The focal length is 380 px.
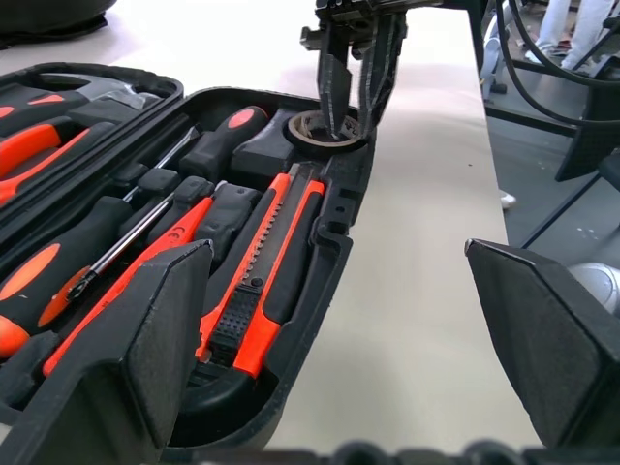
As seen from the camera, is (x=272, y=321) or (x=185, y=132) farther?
(x=185, y=132)

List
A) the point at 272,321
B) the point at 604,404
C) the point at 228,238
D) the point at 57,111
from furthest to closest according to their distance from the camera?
the point at 57,111 > the point at 228,238 > the point at 272,321 > the point at 604,404

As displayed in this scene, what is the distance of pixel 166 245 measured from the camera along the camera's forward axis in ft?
0.56

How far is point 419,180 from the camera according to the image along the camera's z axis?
0.26 metres

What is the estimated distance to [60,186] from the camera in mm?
191

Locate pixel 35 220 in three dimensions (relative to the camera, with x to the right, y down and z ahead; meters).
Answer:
(-0.123, -0.007, 0.170)

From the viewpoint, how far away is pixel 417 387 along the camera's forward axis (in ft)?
0.48

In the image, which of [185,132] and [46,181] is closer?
[46,181]

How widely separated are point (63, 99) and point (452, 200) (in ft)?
0.90

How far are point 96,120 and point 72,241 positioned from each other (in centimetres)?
12.3

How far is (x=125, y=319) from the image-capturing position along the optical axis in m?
0.06

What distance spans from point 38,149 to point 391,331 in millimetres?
228

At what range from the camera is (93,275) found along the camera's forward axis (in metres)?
0.16

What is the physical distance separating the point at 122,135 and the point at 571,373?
0.794 feet

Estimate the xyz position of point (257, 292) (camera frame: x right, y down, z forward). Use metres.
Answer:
(-0.021, 0.023, 0.155)

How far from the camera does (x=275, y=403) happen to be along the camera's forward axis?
117 mm

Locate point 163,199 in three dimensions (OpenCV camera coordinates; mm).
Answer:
(-76, -19, 199)

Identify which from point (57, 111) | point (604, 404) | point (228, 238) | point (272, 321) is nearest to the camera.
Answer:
point (604, 404)

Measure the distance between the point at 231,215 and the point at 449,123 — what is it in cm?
22.7

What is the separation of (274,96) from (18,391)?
23.4 centimetres

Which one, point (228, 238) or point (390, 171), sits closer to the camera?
point (228, 238)

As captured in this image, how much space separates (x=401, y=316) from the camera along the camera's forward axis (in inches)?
6.82

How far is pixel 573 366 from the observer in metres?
0.06
